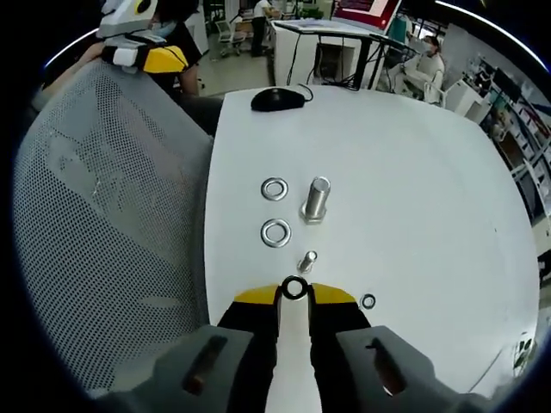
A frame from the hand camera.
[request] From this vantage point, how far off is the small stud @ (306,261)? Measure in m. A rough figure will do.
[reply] 0.15
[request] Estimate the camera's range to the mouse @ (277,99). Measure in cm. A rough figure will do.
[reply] 32
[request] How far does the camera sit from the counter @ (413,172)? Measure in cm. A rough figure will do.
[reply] 27
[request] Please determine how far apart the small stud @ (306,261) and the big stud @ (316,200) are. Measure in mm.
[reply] 62
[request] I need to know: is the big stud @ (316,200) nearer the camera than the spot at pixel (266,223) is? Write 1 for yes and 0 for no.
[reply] 1
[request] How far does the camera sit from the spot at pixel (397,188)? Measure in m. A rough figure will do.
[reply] 0.25
